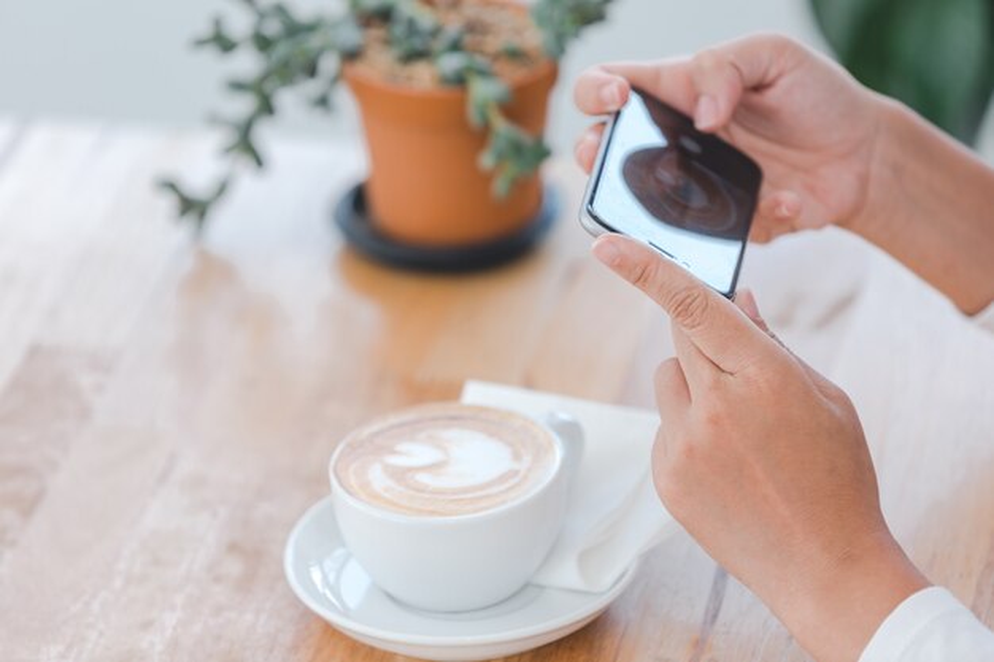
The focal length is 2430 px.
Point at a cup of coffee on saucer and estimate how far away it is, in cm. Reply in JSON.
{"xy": [453, 502], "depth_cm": 98.3}
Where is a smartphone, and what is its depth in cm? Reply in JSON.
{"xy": [674, 189], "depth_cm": 110.0}
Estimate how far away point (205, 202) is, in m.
1.33
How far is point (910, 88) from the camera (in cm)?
170.2
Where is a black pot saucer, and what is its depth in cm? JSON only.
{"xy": [439, 256], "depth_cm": 130.3}
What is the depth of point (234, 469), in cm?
112.3
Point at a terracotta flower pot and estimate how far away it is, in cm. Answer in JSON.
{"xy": [442, 161], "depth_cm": 130.3}
